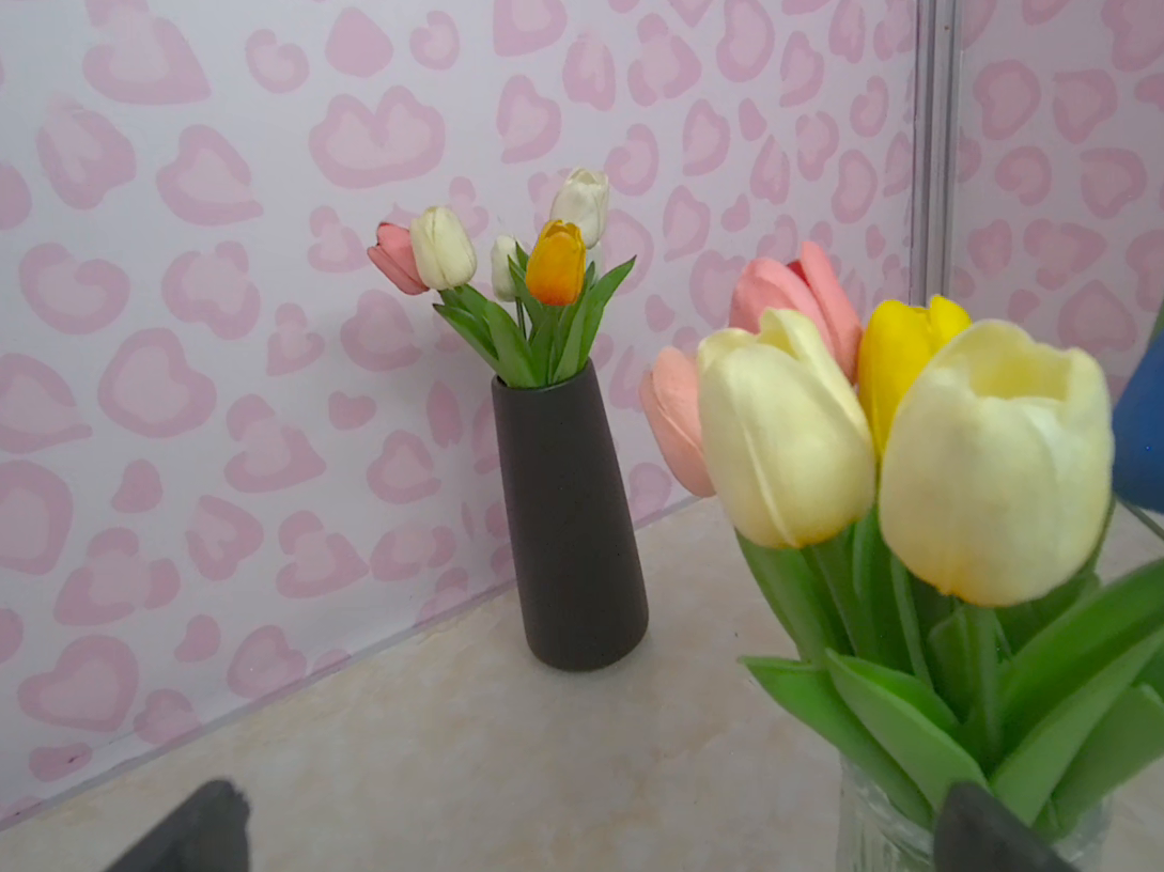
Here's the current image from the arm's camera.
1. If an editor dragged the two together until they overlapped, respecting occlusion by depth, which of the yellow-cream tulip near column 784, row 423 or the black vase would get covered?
the black vase
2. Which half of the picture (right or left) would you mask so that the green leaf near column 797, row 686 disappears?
right
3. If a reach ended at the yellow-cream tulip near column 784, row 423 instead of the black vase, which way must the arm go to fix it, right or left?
left
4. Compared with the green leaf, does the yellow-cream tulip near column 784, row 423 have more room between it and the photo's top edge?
no
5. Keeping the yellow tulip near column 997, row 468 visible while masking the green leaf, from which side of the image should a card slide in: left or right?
left
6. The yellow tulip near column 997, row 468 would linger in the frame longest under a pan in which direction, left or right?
right
